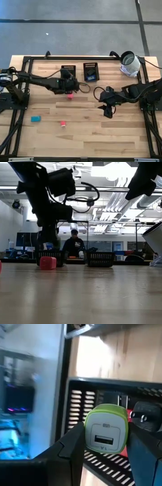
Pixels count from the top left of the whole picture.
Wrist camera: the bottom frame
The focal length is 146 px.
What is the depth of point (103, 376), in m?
0.23
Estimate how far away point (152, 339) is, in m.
0.17
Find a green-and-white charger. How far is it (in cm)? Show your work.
Pixel: (106, 430)
Edges: (106, 403), (106, 453)
Size in pixels = 453 − 403 = 50 px
Actual size ≈ 3.4 cm
Depth = focal length × actual size ÷ size in pixels = 146 × 3.4 ÷ 50 = 9.9 cm
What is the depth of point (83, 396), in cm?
22.6
